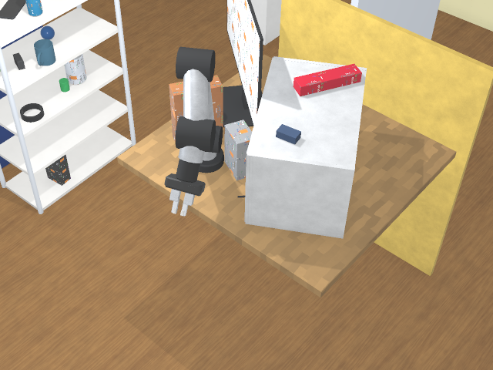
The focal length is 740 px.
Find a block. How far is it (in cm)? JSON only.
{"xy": [288, 134], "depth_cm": 205.9}
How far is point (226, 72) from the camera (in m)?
4.01
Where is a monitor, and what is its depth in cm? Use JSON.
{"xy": [246, 62], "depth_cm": 236.4}
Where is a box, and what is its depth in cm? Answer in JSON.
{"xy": [236, 147], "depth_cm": 225.8}
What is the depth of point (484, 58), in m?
4.15
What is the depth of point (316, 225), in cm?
217.7
